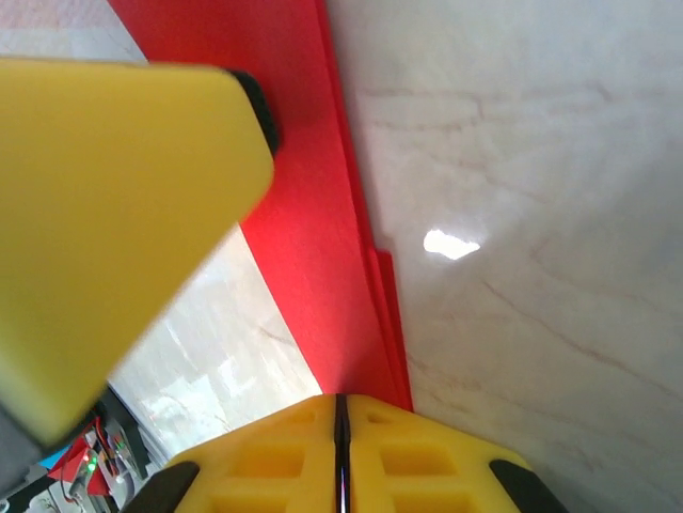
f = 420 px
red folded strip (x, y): 320,214
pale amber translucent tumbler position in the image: pale amber translucent tumbler not found
